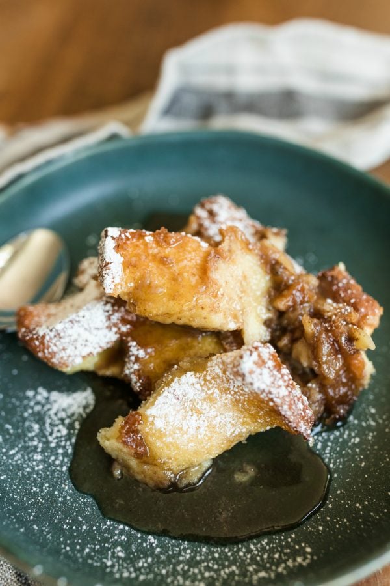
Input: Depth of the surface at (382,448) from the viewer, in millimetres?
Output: 438 millimetres
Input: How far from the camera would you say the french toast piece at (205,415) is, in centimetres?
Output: 40.9 centimetres
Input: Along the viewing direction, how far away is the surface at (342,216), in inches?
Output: 22.1 inches
